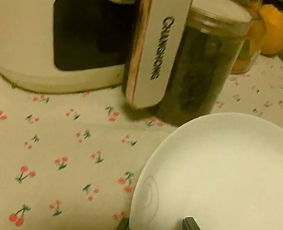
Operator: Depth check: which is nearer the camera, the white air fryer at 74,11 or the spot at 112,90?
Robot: white air fryer at 74,11
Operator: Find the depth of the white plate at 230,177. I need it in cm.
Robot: 18.9
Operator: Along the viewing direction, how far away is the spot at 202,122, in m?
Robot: 0.192
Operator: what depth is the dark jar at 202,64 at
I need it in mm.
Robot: 209
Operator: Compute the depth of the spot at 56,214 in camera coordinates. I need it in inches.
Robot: 6.6
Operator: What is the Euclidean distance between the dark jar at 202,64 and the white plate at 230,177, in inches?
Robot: 3.7
